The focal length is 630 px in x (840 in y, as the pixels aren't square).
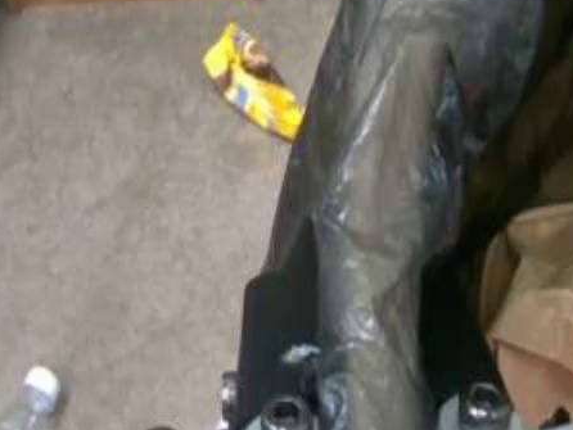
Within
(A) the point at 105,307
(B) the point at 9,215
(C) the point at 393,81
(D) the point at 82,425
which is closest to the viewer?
(C) the point at 393,81

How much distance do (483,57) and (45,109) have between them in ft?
2.61

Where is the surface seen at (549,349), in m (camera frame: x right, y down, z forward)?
(0.093, 0.036, 0.225)

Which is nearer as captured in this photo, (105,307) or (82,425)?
(82,425)

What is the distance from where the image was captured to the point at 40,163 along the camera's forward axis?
771 mm

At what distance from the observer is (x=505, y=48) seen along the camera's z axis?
0.12 metres

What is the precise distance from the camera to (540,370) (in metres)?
0.23

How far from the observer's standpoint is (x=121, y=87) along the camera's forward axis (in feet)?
2.76

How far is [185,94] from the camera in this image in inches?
32.48

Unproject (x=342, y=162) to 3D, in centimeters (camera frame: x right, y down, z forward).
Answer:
(1.0, -0.7, 11.2)

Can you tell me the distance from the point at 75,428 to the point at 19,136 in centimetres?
35.4

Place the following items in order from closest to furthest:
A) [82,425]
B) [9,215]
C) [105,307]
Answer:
[82,425] → [105,307] → [9,215]

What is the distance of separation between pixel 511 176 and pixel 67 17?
83.3cm

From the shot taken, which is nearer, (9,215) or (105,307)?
(105,307)

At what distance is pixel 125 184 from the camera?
29.22 inches

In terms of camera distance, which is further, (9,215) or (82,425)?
(9,215)

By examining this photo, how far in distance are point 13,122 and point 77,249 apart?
21.6cm

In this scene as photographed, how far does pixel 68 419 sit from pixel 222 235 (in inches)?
8.53

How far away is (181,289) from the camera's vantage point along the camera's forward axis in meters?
0.65

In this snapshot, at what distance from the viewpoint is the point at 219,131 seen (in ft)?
2.56

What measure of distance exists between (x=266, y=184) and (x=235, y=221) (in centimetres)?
5.5

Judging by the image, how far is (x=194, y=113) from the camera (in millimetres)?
801

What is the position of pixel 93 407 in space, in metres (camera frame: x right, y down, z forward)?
(-0.181, 0.136, 0.579)
